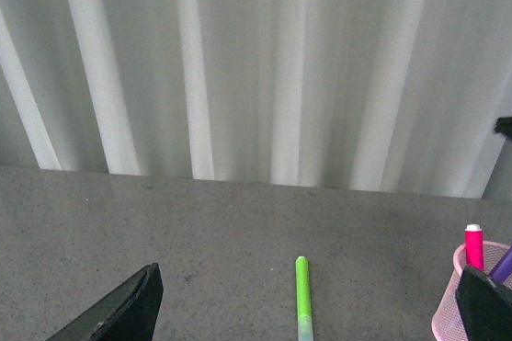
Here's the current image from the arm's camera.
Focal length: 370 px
- Depth reading at the lime-green marker, in centimeters? Round it.
= 45
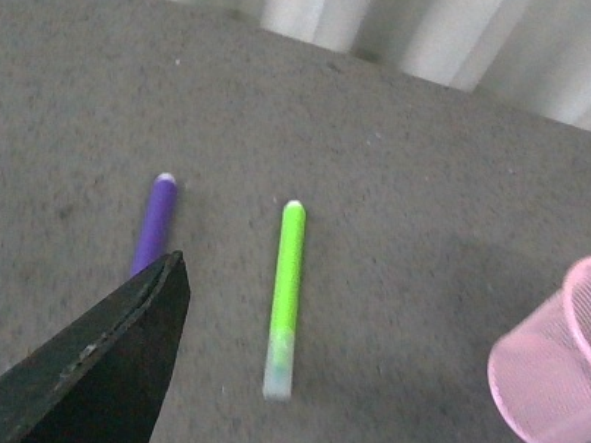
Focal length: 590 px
- Depth reading at the lime-green marker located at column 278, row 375, in centimeters? Round it.
= 33
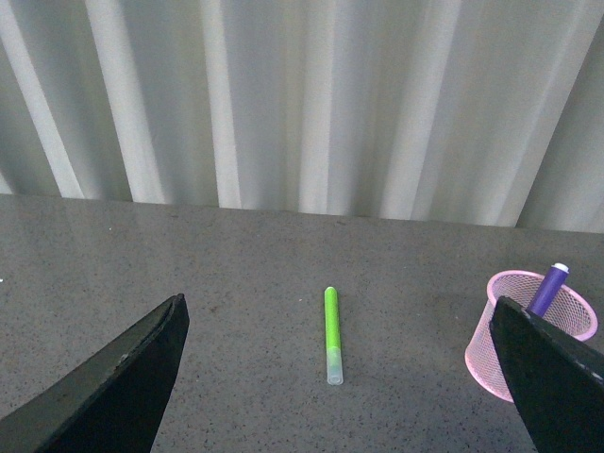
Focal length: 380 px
- Depth reading at the lime-green marker, in centimeters? Round it.
= 43
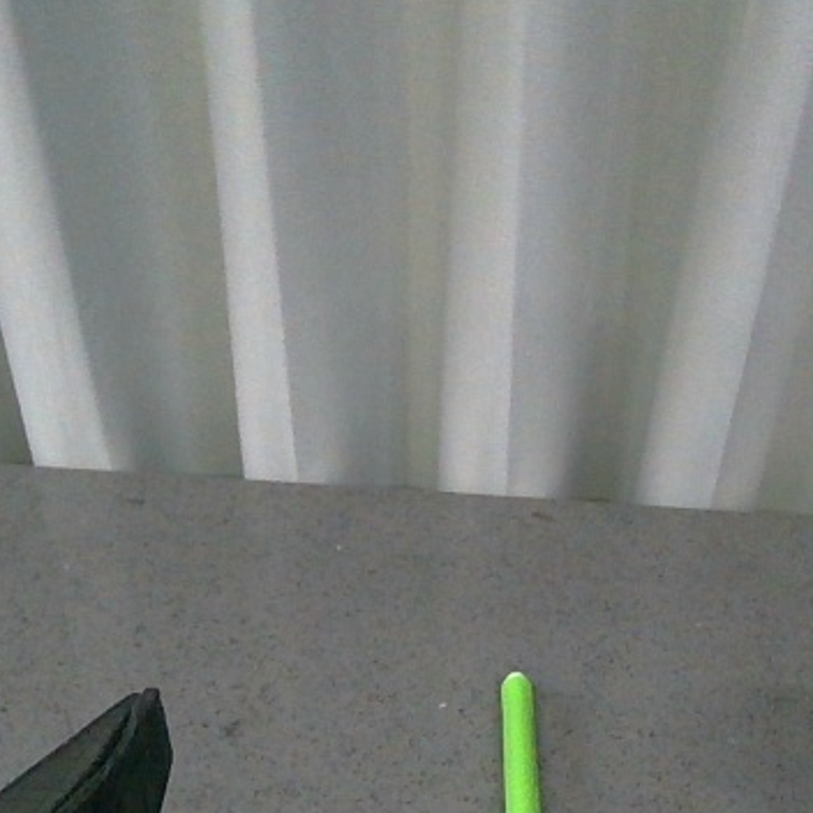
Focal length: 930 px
- Depth reading at the lime-green marker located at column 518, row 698, in centimeters? Round it.
= 47
